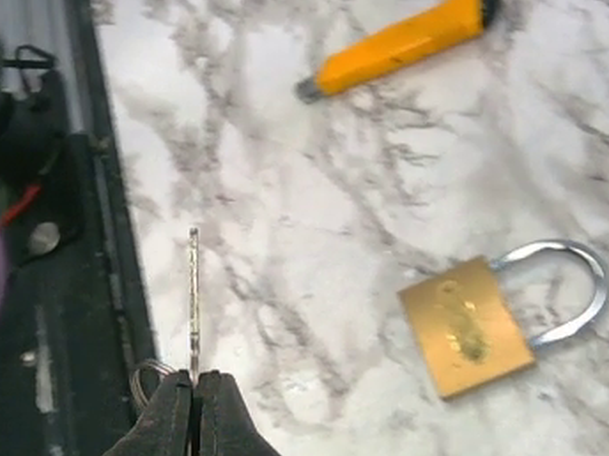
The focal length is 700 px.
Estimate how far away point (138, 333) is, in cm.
49.2
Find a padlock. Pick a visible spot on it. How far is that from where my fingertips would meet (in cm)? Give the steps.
Where the fingertips would meet: pixel (206, 389), depth ≈ 14.9 cm
Padlock: pixel (473, 345), depth ≈ 35.6 cm
Forward = object depth − fingertip depth = 35.6 − 14.9 = 20.7 cm
Right of the fingertips ≈ 12.9 cm
Down from the fingertips ≈ 0.5 cm
Distance = √(forward² + right² + down²) = √(20.7² + 12.9² + 0.5²) = 24.4 cm
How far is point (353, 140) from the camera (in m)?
0.460
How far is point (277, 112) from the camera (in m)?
0.503
